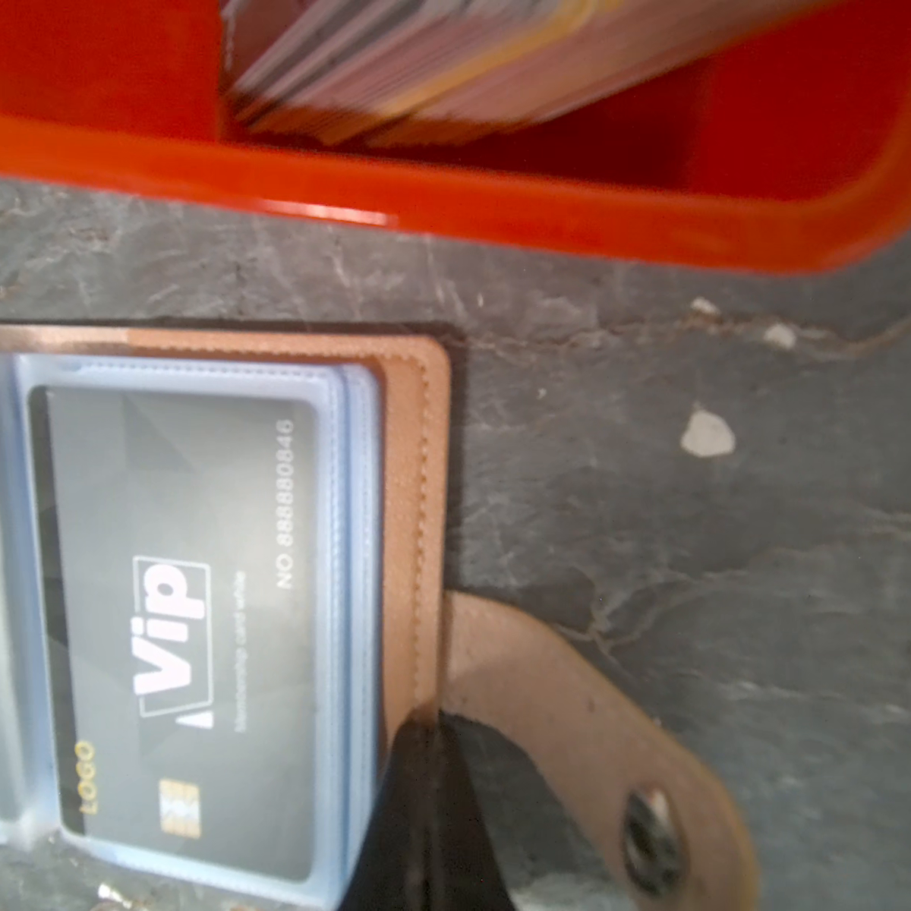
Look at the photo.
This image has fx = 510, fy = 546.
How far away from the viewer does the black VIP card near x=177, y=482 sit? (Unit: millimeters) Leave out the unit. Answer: 88
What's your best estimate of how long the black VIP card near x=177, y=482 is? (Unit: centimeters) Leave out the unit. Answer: 8.6
